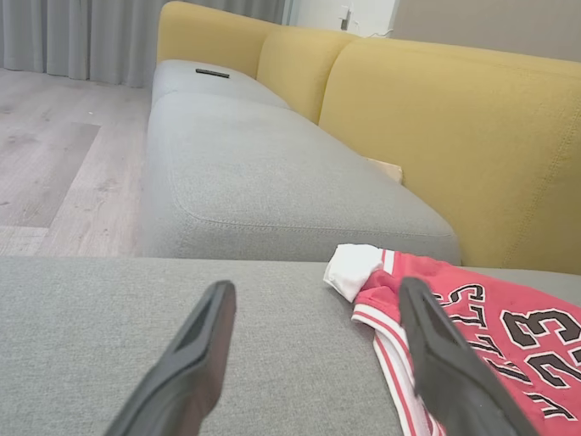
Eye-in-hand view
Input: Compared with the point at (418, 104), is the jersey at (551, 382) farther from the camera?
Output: no
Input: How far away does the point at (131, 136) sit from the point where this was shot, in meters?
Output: 2.18 m
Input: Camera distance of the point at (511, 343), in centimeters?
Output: 35 cm
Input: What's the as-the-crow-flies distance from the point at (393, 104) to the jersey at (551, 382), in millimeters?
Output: 979 mm
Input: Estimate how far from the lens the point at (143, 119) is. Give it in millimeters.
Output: 2572 mm
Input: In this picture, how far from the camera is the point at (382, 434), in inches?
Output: 10 in
